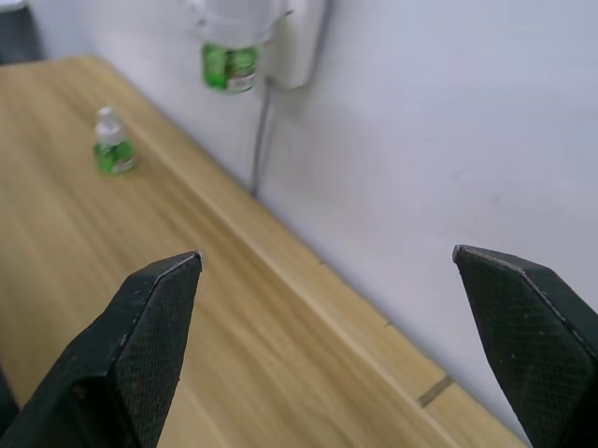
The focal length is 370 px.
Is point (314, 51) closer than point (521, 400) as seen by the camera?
No

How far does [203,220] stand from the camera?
43.7 centimetres

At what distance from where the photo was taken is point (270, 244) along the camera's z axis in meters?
0.42

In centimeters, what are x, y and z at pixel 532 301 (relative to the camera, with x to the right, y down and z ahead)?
(4.5, 1.5, 7.0)

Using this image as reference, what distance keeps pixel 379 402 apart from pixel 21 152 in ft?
1.74

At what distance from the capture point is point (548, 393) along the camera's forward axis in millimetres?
65

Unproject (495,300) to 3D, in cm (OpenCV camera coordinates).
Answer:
(4.5, 1.8, 8.3)

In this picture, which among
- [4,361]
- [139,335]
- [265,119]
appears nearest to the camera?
[139,335]

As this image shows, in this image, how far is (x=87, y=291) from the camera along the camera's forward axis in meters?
0.36

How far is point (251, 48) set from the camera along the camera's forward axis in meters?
0.26

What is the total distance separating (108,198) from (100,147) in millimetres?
64

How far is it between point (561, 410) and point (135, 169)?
1.656 ft

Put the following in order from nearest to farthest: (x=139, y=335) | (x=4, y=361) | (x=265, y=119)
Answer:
(x=139, y=335) < (x=4, y=361) < (x=265, y=119)

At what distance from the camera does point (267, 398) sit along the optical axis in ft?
1.01

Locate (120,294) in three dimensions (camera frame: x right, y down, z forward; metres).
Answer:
(-0.036, 0.014, 0.073)

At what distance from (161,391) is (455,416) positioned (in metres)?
0.33

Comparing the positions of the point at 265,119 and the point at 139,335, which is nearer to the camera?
the point at 139,335

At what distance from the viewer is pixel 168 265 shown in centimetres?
8.5

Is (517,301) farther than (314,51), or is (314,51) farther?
(314,51)

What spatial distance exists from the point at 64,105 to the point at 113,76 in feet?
0.39

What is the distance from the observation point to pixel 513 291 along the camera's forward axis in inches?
3.01

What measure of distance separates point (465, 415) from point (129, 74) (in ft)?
2.29

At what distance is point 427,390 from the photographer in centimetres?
33.3
